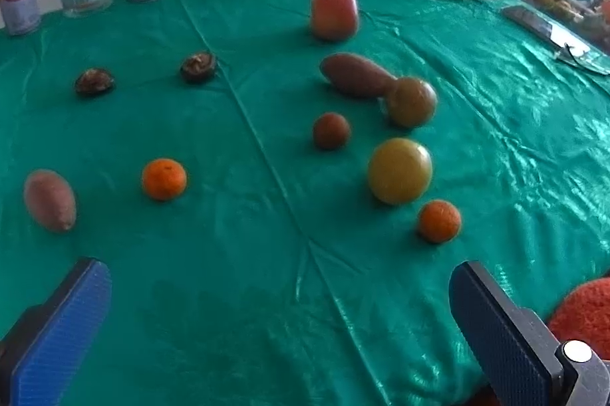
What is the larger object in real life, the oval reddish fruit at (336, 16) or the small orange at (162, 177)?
The oval reddish fruit.

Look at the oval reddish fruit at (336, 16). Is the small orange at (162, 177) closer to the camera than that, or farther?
Closer.

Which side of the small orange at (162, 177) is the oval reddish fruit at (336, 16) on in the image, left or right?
Right.

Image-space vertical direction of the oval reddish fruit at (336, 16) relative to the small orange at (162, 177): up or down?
Up.

